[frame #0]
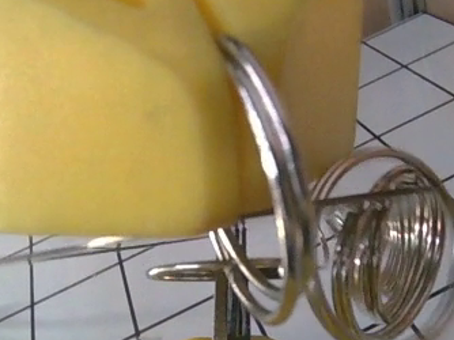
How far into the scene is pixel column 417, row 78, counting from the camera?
0.639 m
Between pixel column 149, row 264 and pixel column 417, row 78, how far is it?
0.380 m
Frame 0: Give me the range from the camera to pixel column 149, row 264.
0.537 m
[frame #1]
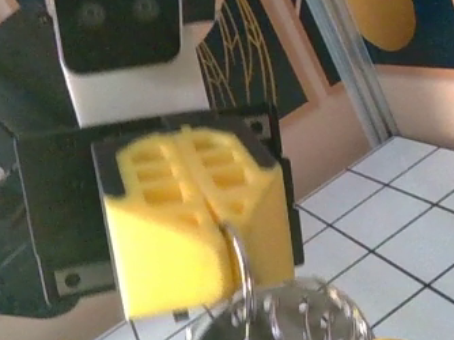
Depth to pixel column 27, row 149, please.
0.179 m
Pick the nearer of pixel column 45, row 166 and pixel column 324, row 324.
pixel column 324, row 324
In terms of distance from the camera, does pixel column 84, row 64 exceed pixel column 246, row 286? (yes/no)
yes
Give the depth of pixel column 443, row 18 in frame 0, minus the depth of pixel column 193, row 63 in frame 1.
0.566 m
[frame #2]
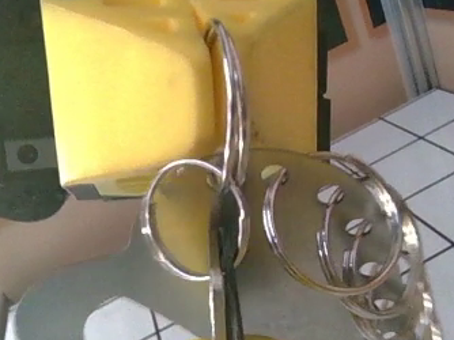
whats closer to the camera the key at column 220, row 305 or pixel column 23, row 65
the key at column 220, row 305
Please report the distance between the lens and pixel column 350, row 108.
0.847 m
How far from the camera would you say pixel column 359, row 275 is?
0.088 m
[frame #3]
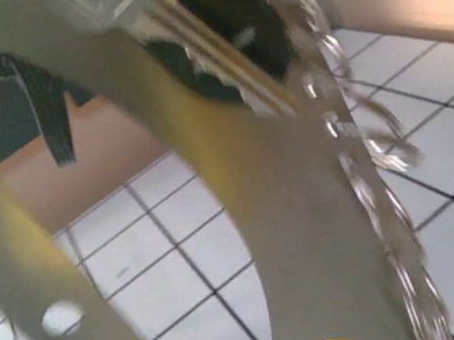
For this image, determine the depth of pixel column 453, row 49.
0.626 m
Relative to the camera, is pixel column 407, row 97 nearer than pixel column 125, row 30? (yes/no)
no
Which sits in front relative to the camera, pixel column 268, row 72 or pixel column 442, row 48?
pixel column 268, row 72
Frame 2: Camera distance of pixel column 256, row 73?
0.080 m
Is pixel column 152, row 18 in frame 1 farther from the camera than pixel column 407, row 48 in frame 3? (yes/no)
no
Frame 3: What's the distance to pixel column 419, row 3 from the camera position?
0.682 m
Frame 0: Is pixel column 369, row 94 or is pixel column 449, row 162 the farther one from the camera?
pixel column 369, row 94
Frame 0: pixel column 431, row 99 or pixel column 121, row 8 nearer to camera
pixel column 121, row 8
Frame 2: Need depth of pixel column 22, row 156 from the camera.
0.156 m
